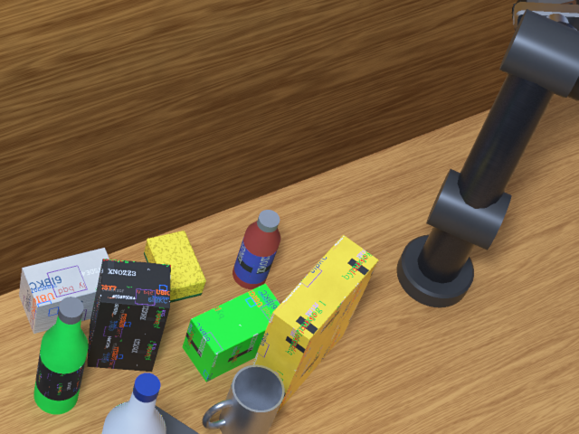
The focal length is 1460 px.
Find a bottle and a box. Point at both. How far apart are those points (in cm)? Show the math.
Bottle: pixel (257, 250), depth ≈ 206.4 cm
Box: pixel (128, 315), depth ≈ 190.5 cm
Gap in the image plane ≈ 18.3 cm
Depth gap = 206.4 - 190.5 = 15.9 cm
Total distance = √(gap in the image plane² + depth gap²) = √(18.3² + 15.9²) = 24.2 cm
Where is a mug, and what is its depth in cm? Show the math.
Location: (252, 393)
Edges: (228, 394), (275, 415)
Size in pixels = √((275 - 228)² + (415 - 394)²) = 51 px
True size ≈ 6.8 cm
Distance from the camera = focal length · true size / size in pixels = 1460 · 6.8 / 51 = 194.7 cm
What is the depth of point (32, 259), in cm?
273.0
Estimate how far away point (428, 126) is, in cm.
320.9
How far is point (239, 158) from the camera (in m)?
2.85
